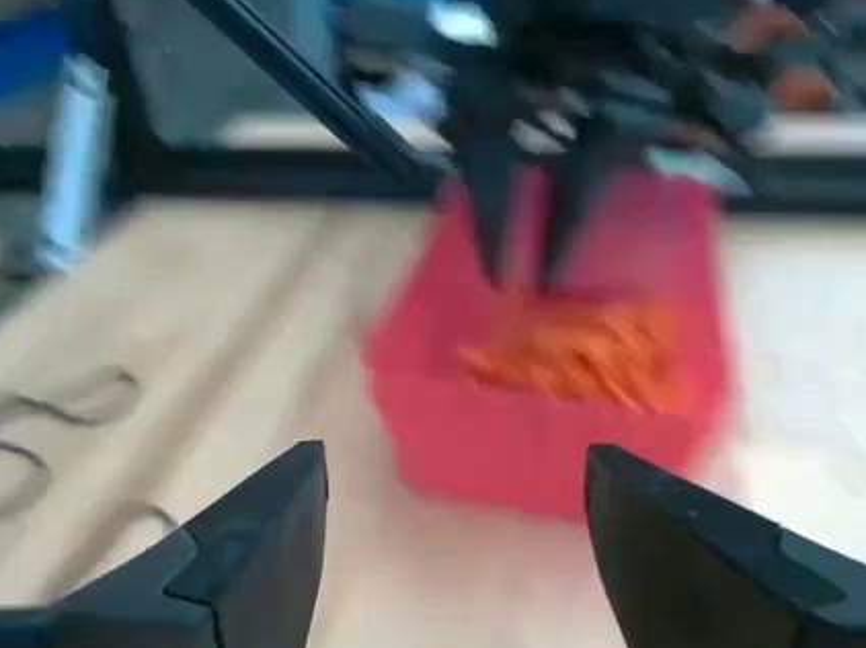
Along the approach direction, how far is the red basket at (489, 441) past the fingertips? Use a full sentence. Ignoring sideways offset, the red basket at (489, 441) is ahead of the fingertips along the gripper's axis by 11.5cm.
If the jaws kept going straight ahead, would they pass within 2cm of the red basket at (489, 441)? Return a boolean. false
